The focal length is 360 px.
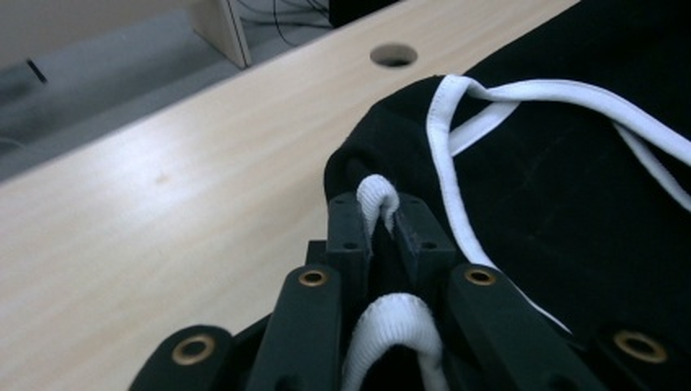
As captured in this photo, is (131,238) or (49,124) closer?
(131,238)

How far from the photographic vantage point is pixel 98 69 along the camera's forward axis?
66.09 inches

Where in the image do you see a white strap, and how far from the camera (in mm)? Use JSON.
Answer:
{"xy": [378, 199], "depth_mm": 106}

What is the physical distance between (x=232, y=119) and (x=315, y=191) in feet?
0.390

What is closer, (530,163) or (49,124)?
(530,163)

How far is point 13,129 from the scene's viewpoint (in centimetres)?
141.5

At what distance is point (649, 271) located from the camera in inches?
7.29

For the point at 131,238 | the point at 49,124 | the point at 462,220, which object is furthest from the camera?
the point at 49,124

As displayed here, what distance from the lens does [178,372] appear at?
1.94 inches

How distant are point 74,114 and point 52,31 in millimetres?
619

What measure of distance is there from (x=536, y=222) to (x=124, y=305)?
24.6 centimetres

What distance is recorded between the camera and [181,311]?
210 mm

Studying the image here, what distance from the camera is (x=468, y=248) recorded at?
17.6 cm

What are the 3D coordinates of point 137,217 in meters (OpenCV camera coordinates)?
(-0.151, 0.016, 0.256)

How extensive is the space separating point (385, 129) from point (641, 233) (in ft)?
0.500

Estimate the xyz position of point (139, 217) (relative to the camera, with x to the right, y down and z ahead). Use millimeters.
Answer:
(-150, 16, 256)

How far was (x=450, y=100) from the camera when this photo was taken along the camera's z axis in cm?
17.6

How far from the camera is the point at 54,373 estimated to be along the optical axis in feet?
0.627
